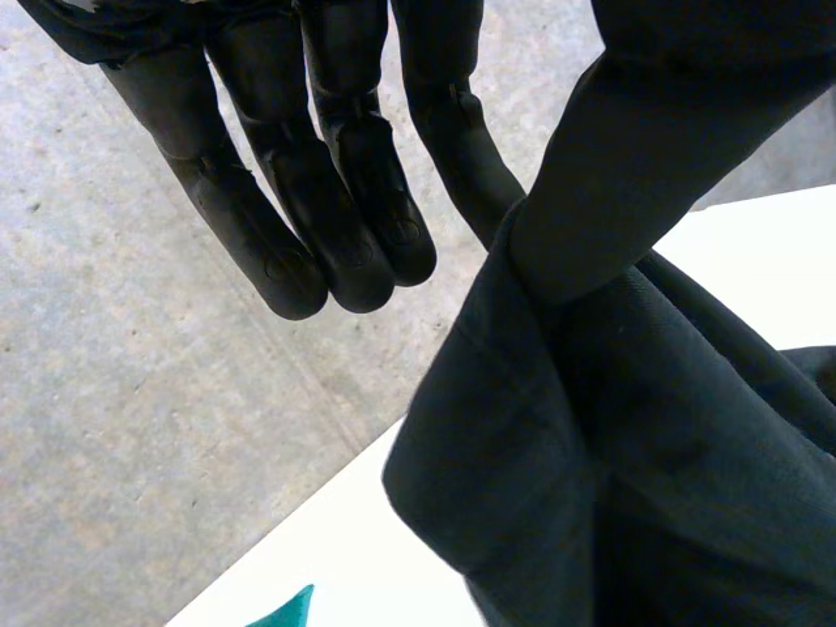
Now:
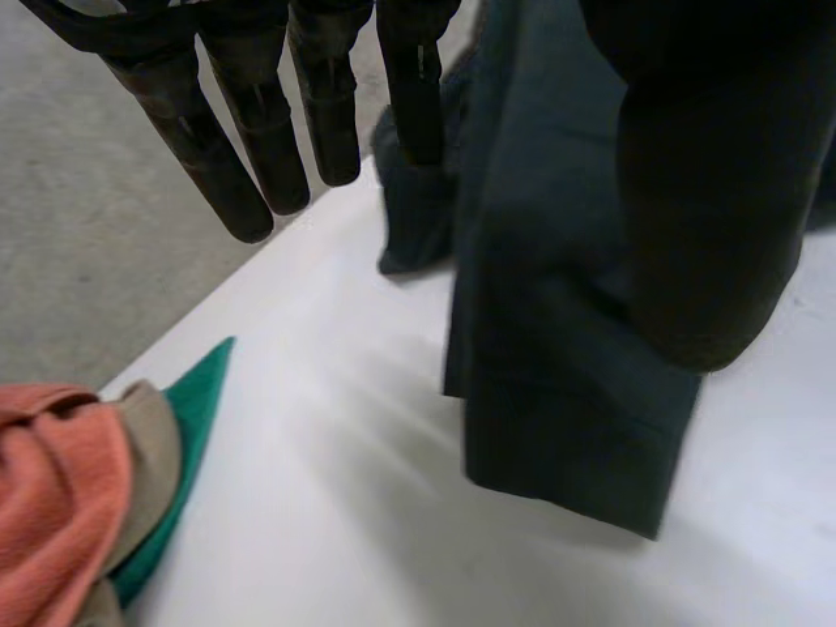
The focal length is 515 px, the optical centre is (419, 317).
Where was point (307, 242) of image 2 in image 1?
[380, 480]
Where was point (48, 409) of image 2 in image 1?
out of view
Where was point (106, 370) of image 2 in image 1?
[196, 584]
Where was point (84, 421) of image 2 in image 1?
out of view
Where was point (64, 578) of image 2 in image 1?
out of view
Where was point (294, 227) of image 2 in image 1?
[368, 457]
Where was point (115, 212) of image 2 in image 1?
[226, 447]
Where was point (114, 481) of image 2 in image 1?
out of view
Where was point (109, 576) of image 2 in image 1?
out of view
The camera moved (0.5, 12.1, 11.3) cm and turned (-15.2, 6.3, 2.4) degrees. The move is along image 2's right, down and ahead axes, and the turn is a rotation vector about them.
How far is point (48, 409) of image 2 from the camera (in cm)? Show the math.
Match in image 1: out of view, so can't triangulate
Estimated depth ≈ 30.1 cm
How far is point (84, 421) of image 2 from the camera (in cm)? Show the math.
Match in image 1: out of view, so can't triangulate
Estimated depth ≈ 29.2 cm
